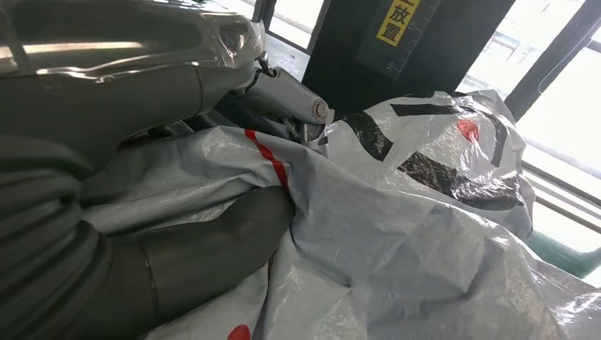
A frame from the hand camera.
Prompt: camera to pixel (331, 96) distance pls
(Unit: cm)
Response: Relative to the camera, pixel (331, 96) sits at a depth of 35.7 cm.

Prompt: Give me the depth of pixel (358, 99). (Unit: cm)
Response: The depth at pixel (358, 99) is 34.5 cm.

Prompt: What's the 3D distance pixel (358, 99) to pixel (331, 96)? (Unit: cm)
Response: Taking depth into account, pixel (358, 99) and pixel (331, 96) are 3.3 cm apart.

